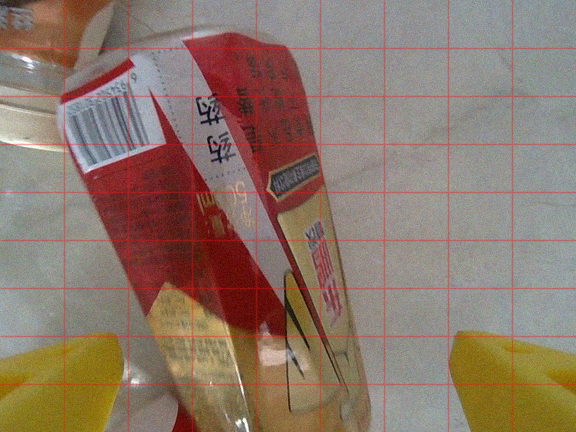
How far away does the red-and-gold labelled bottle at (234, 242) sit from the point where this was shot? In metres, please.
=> 0.089m.
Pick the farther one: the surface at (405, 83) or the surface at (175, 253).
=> The surface at (405, 83).
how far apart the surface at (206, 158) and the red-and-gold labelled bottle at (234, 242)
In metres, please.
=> 0.022m.
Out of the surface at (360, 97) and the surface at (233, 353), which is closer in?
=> The surface at (233, 353).
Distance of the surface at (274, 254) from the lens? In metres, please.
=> 0.092m.
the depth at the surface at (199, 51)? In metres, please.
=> 0.080m.
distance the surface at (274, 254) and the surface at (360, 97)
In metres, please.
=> 0.105m.
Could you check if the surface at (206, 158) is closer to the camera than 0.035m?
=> No.
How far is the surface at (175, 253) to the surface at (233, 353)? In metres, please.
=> 0.032m.
